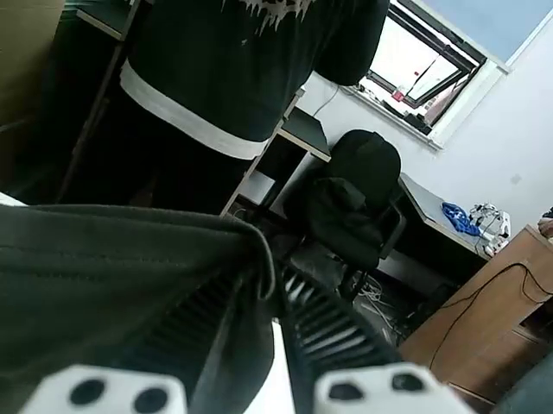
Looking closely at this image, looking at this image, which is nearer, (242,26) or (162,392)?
(162,392)

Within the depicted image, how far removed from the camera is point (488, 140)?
2.211 metres

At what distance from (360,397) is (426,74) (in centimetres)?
228.8

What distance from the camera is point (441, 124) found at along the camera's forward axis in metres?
2.189

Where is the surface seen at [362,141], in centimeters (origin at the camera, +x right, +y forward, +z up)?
(40.8, 206.6, 34.8)

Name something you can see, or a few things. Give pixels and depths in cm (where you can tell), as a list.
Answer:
- chair (359, 203): 193.5 cm
- black shirt (104, 266)

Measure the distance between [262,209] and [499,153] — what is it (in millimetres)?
1398

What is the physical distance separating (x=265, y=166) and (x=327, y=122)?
17.77 inches

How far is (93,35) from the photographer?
164.5 cm

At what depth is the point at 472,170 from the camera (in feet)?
7.512

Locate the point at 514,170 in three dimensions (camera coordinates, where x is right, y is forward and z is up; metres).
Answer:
(1.333, 2.279, 0.216)

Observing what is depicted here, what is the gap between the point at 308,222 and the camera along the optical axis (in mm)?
1937

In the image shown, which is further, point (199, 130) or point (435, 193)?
point (435, 193)

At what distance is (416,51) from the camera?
2.052 meters

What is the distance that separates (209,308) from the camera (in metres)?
0.103

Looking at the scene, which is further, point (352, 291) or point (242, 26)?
point (352, 291)

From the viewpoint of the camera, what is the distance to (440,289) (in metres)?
2.284

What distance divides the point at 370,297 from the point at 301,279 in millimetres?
2521
